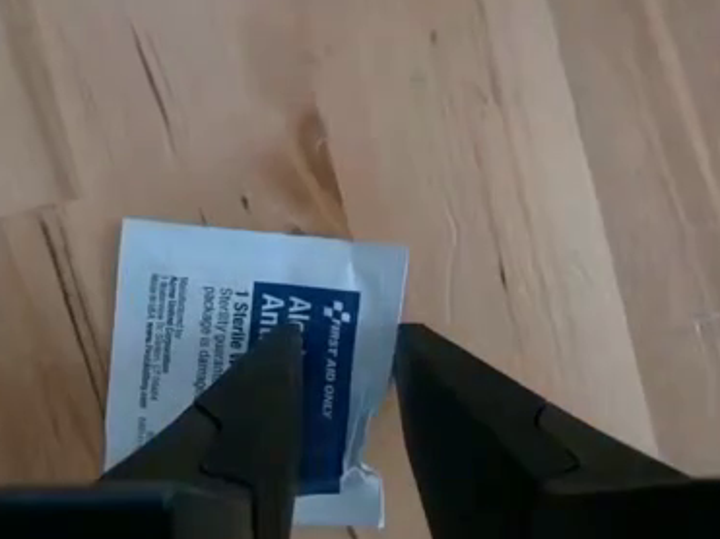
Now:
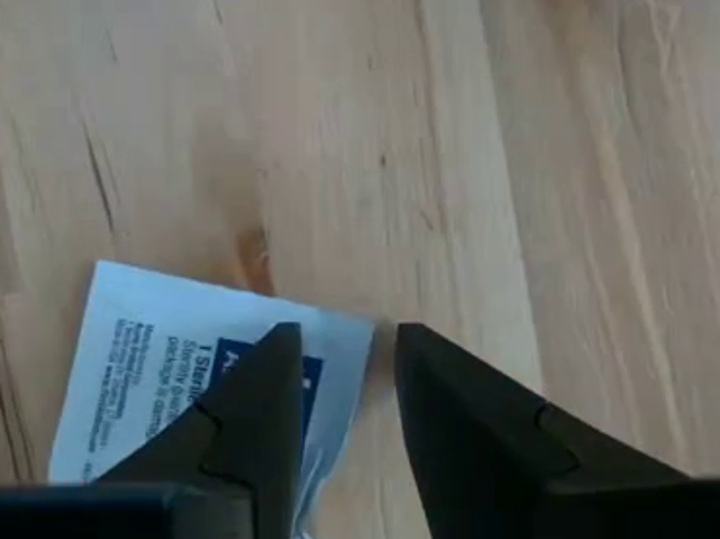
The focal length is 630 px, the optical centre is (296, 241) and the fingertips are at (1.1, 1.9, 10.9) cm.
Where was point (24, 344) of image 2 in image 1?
[89, 251]
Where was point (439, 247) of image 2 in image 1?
[495, 117]
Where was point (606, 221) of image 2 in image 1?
[658, 81]
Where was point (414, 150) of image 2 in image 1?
[462, 25]
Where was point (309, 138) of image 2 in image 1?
[358, 23]
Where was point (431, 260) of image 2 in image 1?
[488, 131]
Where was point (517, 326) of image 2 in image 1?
[579, 190]
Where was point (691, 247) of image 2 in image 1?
out of view
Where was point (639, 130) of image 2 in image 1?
out of view
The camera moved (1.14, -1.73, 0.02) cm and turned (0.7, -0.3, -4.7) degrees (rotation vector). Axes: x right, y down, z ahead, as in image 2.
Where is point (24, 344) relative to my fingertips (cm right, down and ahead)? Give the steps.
Match in image 1: (89, 251)
Lens distortion: small
With the camera's turn undone = (89, 251) rotated by (-0.7, 0.3, 4.7) degrees = (92, 242)
Parallax in y = 242 - 344 = -102 px
Pixels from centre = 242 - 241 = 1 px
Depth = (focal length × move down - pixels from centre × move ahead) / parallax = (630 × (-1.73) - 1 × 0.02) / (-102) = (-1089.9 - 0.02) / (-102) = -1089.92 / (-102) = 10.7 cm
Right of the camera = (x - centre x) × depth / focal length = (24 - 296) × 10.7 / 630 = -4.6 cm
Down from the camera = (y - centre y) × depth / focal length = (344 - 241) × 10.7 / 630 = 1.7 cm
From the fingertips = (right, down, depth) - fingertips = (-4.6, 1.7, 10.7) - (1.1, 1.9, 10.9) = (-5.7, -0.2, -0.2) cm
Would closing now pinch that exact spot? no
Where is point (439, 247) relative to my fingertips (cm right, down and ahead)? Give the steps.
Match in image 1: (495, 117)
Lens distortion: small
With the camera's turn undone = (495, 117) rotated by (-0.7, 0.3, 4.7) degrees = (507, 142)
Parallax in y = 142 - 247 = -105 px
Pixels from centre = 142 - 241 = -99 px
Depth = (focal length × move down - pixels from centre × move ahead) / parallax = (630 × (-1.73) - (-99) × 0.02) / (-105) = (-1089.9 - (-1.98)) / (-105) = -1087.92 / (-105) = 10.4 cm
Right of the camera = (x - centre x) × depth / focal length = (439 - 296) × 10.4 / 630 = 2.4 cm
Down from the camera = (y - centre y) × depth / focal length = (247 - 241) × 10.4 / 630 = 0.1 cm
From the fingertips = (right, down, depth) - fingertips = (2.4, 0.1, 10.4) - (1.1, 1.9, 10.9) = (1.3, -1.8, -0.5) cm
Would closing now pinch that exact spot? no
